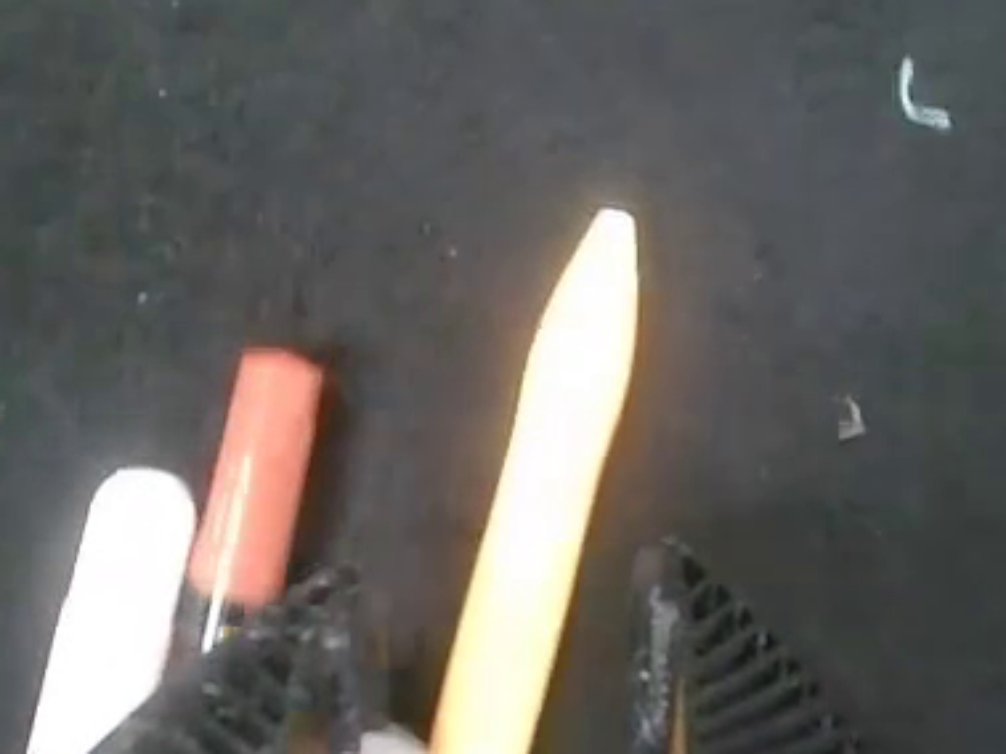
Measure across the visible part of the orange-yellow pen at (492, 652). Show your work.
Real size: about 1.1 cm
Edge pixels: (456, 644), (554, 668)
Size in pixels = sqrt((554 - 456)^2 + (668 - 644)^2) = 101 px
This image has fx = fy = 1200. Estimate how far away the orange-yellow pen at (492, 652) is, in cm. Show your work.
Distance = focal length * real size / size in pixels = 1200 * 1.1 / 101 = 13.1 cm
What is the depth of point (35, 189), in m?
0.13
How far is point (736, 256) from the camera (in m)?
0.14
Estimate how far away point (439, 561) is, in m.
0.14
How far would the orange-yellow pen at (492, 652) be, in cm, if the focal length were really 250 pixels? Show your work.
Distance = focal length * real size / size in pixels = 250 * 1.1 / 101 = 2.7 cm
